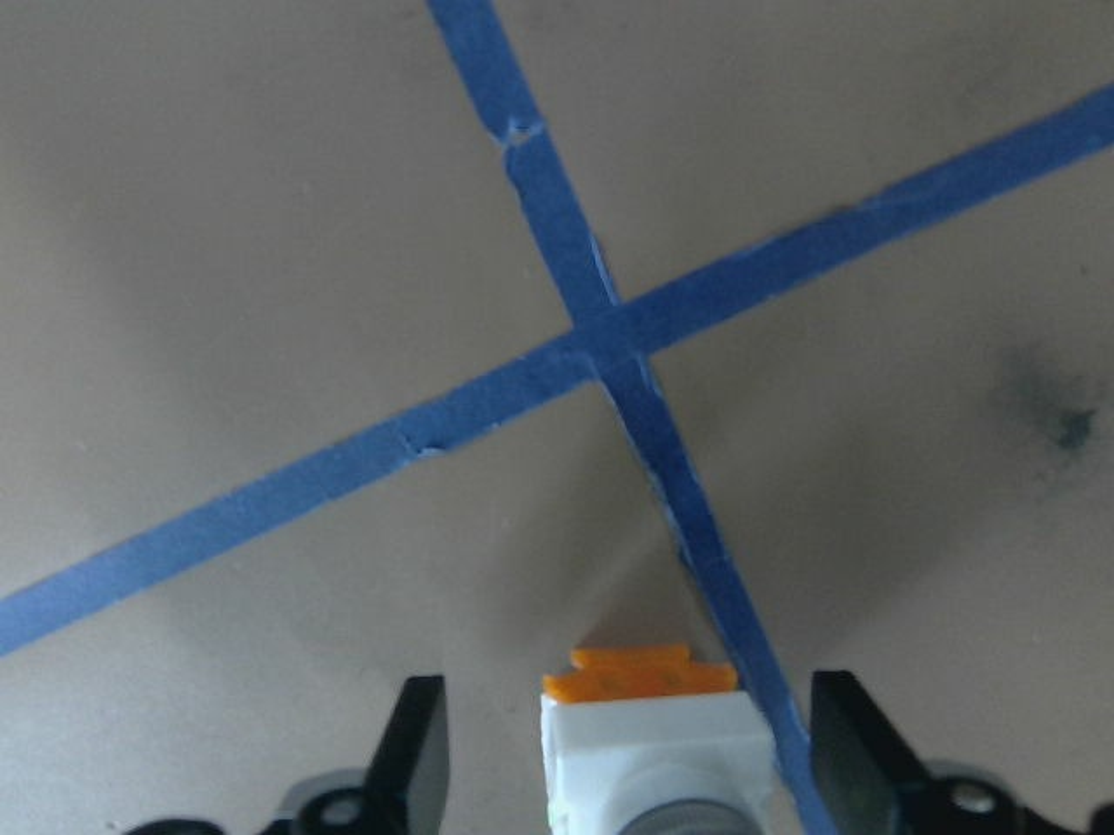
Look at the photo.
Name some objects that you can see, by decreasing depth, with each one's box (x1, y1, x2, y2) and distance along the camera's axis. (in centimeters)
1. orange plastic piece: [543, 644, 738, 703]; 16.1 cm
2. blue tape: [0, 336, 594, 656]; 15.3 cm
3. blue tape: [621, 85, 1114, 353]; 15.3 cm
4. blue tape: [430, 0, 836, 835]; 14.1 cm

